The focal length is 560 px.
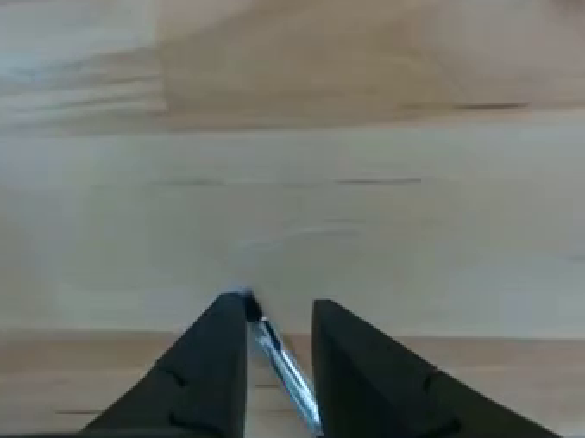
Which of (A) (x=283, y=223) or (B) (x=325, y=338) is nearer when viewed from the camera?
(B) (x=325, y=338)

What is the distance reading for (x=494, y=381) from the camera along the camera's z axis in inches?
4.98

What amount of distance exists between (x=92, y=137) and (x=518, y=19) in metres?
0.078

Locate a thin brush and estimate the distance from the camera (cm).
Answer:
[276,366], 12.5 cm

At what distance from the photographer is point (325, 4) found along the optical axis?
0.094 metres

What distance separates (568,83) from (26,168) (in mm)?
101

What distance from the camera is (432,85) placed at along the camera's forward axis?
0.100 metres

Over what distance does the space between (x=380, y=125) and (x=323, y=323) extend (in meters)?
0.037

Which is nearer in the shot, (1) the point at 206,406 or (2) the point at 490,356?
(1) the point at 206,406

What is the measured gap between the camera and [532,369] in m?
0.125

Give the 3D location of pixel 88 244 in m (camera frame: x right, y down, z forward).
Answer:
(-0.044, 0.005, 0.116)

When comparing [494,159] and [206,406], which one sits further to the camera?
[494,159]

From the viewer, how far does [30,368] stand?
0.131 m

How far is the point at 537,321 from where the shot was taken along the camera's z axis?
4.70 inches

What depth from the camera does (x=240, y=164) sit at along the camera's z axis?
0.107 m

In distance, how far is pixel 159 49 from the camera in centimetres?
9.8

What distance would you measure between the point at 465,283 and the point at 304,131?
4.5 centimetres

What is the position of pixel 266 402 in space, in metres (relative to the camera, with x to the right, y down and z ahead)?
(-0.006, 0.043, 0.131)
